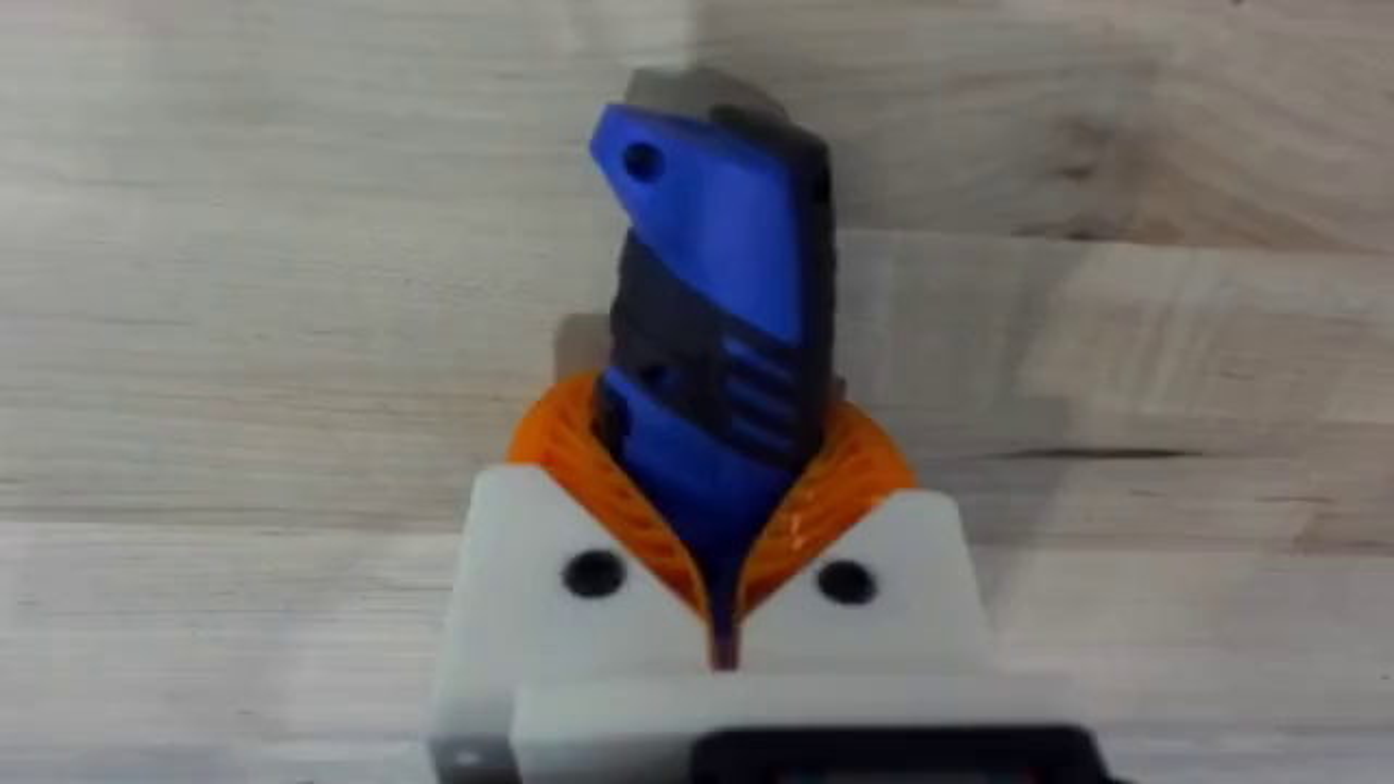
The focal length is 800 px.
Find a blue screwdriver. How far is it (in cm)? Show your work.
Position in the image: (715, 327)
Endpoints: (599, 388), (828, 382)
Apparent span = √((828 - 599)² + (388 - 382)²) = 229 px
True span ≈ 5.0 cm
Distance from the camera = focal length · true span / apparent span = 800 · 5.0 / 229 = 17.5 cm
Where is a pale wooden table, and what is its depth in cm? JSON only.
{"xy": [260, 260], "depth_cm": 18.3}
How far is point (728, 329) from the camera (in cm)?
16.4
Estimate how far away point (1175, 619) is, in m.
0.25
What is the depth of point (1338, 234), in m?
0.20
